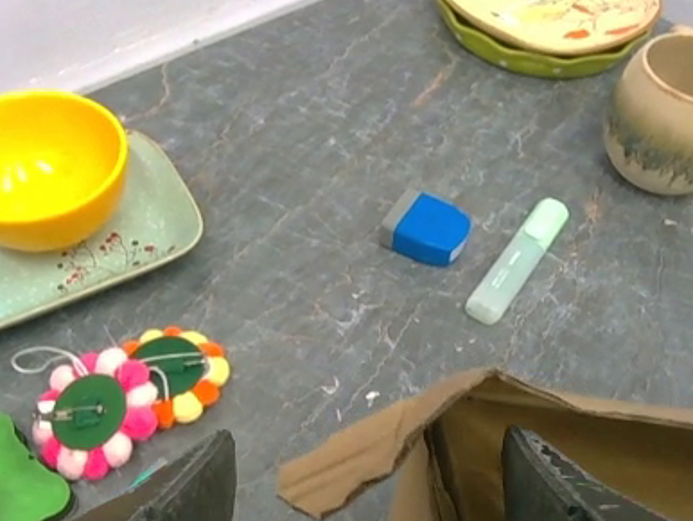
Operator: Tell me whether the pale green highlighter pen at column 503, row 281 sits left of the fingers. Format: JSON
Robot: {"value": false}
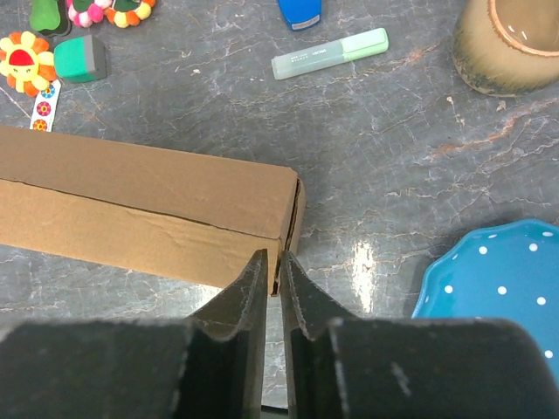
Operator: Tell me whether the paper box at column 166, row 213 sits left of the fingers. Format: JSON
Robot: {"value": true}
